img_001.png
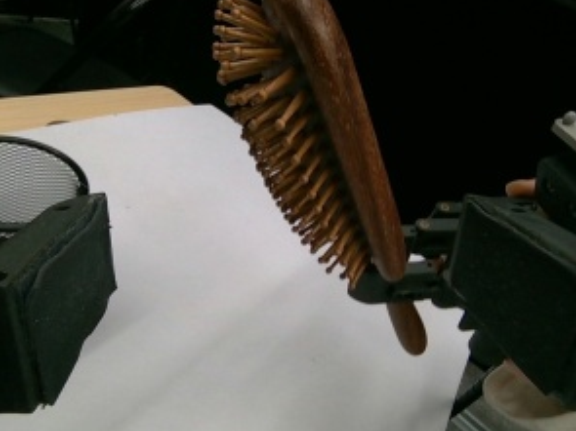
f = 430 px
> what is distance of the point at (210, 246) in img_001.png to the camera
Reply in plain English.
Its depth is about 0.423 metres.
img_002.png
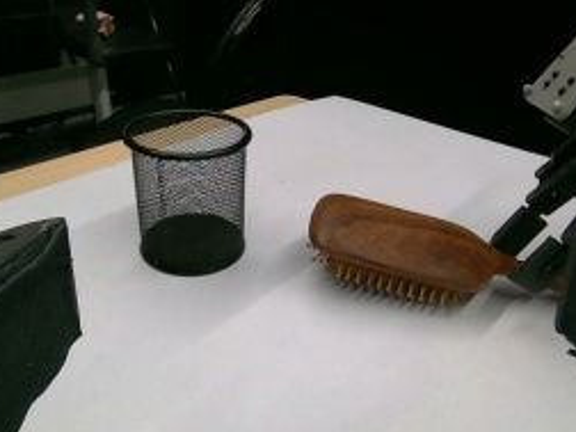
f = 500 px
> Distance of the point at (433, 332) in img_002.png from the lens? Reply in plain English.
The depth is 0.331 metres.
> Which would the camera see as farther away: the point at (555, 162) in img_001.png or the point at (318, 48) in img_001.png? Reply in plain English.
I'd go with the point at (555, 162) in img_001.png.
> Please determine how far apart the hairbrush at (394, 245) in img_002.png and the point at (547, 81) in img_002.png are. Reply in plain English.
That's roughly 0.140 metres.
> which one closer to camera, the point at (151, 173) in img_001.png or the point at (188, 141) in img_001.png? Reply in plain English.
The point at (151, 173) in img_001.png is the nearer one.
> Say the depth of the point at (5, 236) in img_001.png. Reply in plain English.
0.221 metres.
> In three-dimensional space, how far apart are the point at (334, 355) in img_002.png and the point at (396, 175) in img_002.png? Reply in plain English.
They're about 0.286 metres apart.
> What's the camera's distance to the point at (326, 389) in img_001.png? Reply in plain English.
About 0.354 metres from the camera.
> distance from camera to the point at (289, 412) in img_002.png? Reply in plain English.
I'd estimate 0.269 metres.
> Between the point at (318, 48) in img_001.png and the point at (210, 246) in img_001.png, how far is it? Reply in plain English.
0.322 metres or so.
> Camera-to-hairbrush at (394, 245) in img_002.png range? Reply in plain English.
Close to 0.347 metres.
